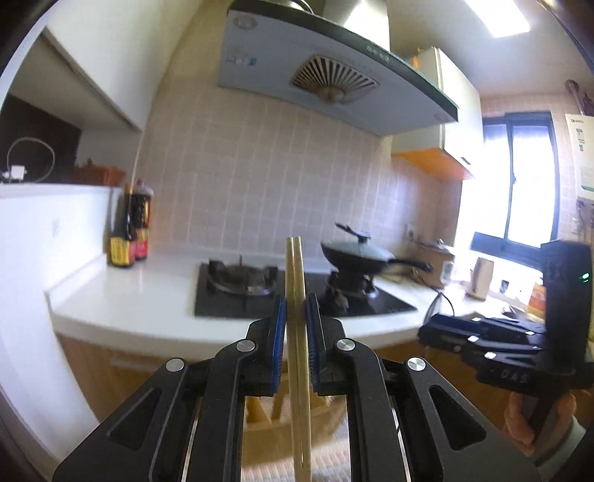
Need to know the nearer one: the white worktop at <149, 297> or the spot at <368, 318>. the white worktop at <149, 297>
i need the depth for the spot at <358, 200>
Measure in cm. 112.7 centimeters
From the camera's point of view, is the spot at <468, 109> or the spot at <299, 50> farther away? the spot at <468, 109>
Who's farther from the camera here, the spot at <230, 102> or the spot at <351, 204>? the spot at <351, 204>
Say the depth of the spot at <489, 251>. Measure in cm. 115.4 centimeters
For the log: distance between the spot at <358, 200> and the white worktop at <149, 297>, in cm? 101.3 centimeters
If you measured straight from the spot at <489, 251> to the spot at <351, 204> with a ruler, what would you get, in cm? 107.7 centimeters
